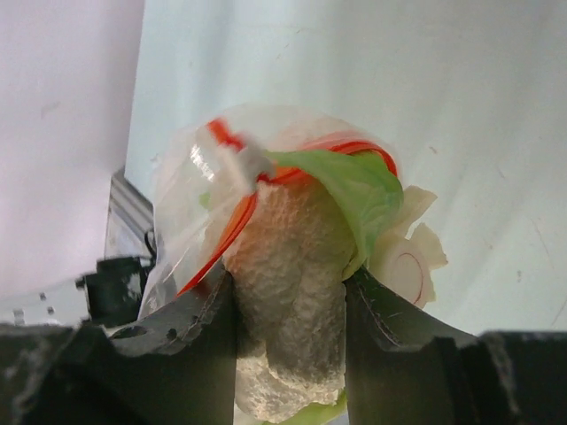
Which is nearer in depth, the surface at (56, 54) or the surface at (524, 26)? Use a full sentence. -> The nearer to the camera, of the surface at (56, 54) and the surface at (524, 26), is the surface at (524, 26).
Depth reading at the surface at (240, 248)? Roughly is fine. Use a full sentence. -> In camera coordinates, the surface at (240, 248) has a depth of 12 centimeters.
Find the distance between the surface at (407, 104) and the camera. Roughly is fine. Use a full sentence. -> Measured from the camera, the surface at (407, 104) is 31 centimeters away.
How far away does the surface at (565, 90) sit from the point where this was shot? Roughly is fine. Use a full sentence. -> The surface at (565, 90) sits 23 centimeters from the camera.
